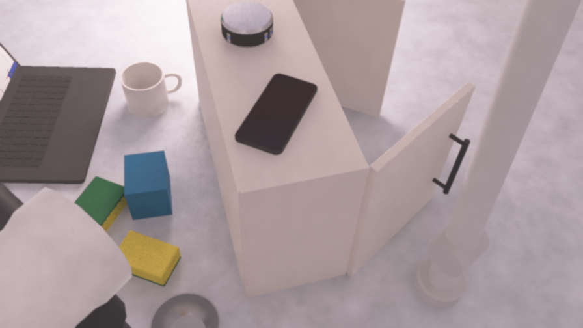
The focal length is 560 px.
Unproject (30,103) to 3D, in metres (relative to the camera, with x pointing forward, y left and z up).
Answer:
(1.208, 0.568, 0.132)

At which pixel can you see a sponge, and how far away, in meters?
(149, 257), 0.956 meters

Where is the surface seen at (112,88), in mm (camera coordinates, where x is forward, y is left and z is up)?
(1262, 406, 171)

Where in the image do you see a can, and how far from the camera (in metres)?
(246, 24), 0.881 metres

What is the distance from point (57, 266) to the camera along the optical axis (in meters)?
0.400

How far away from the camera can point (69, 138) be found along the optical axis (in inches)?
45.26

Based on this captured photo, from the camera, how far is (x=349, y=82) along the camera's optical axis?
1.186 meters

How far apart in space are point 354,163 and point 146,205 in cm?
44.2

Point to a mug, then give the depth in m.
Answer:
[149,97], 1.167 m

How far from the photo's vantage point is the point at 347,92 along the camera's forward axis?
3.967 ft

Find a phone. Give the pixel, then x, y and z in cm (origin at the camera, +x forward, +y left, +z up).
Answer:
[276,114], at (79.7, 2.1, 7.1)

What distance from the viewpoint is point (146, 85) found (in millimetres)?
1253

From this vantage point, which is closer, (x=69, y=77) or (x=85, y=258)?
(x=85, y=258)

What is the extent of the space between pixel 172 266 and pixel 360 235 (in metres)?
0.336

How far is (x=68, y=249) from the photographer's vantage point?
1.337 ft

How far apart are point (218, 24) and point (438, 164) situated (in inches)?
17.81

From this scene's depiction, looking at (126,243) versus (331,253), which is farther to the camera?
(126,243)

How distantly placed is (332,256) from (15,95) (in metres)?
0.798

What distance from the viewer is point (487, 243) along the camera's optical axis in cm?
86.0

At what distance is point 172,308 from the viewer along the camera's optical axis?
918 millimetres
